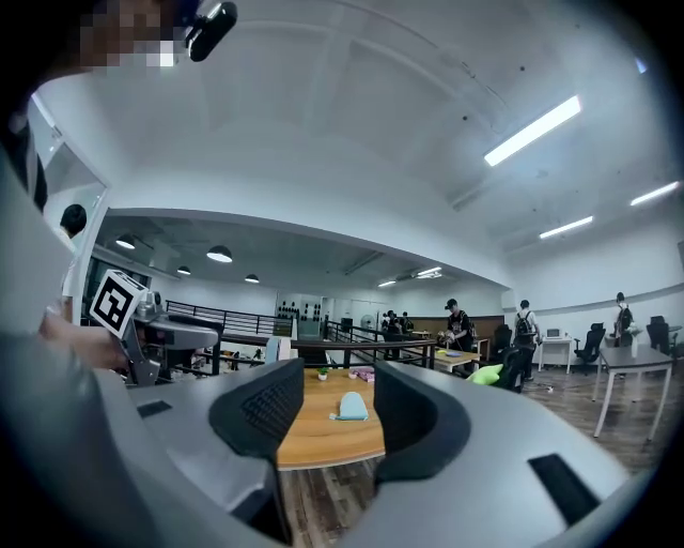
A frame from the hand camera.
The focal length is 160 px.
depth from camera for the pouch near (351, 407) 0.71 m
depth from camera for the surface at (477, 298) 4.23 m
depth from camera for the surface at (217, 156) 1.38 m
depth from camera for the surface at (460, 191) 2.40 m
